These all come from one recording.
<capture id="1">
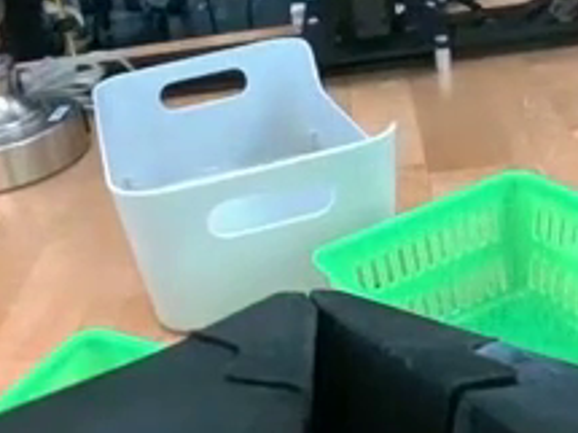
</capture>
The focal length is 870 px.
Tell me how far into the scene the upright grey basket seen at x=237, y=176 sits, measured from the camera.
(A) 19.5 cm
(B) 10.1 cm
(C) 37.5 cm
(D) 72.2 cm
(C) 37.5 cm
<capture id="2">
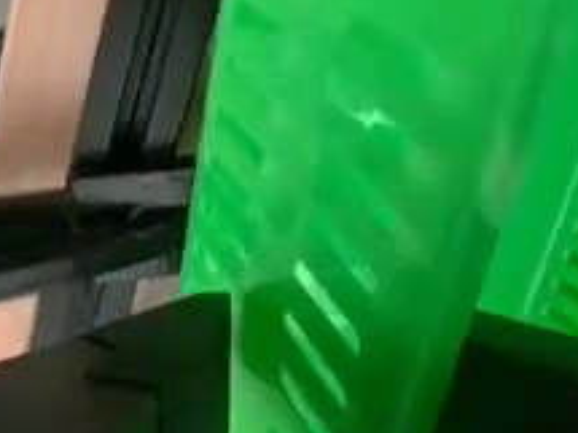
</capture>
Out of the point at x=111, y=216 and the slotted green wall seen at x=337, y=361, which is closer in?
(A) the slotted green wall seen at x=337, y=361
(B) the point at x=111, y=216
(A) the slotted green wall seen at x=337, y=361
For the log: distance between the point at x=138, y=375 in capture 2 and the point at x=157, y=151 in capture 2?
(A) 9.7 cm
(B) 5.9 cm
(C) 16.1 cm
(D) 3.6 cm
(A) 9.7 cm
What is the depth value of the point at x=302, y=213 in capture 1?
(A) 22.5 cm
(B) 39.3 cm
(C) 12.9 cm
(B) 39.3 cm
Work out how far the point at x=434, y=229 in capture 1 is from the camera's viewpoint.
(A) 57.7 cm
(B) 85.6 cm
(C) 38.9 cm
(C) 38.9 cm
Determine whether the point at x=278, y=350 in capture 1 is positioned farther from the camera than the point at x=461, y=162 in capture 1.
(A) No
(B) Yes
(A) No
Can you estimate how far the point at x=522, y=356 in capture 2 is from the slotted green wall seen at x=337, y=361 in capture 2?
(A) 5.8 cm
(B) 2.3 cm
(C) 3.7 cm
(B) 2.3 cm
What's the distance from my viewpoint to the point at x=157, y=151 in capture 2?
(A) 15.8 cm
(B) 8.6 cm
(A) 15.8 cm
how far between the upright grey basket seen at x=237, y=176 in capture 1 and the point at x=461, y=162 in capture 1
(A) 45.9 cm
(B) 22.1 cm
(B) 22.1 cm
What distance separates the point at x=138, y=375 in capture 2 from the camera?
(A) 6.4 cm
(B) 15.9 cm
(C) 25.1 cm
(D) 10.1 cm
(A) 6.4 cm
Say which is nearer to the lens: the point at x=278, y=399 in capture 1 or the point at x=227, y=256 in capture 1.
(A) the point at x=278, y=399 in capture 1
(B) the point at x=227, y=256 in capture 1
(A) the point at x=278, y=399 in capture 1
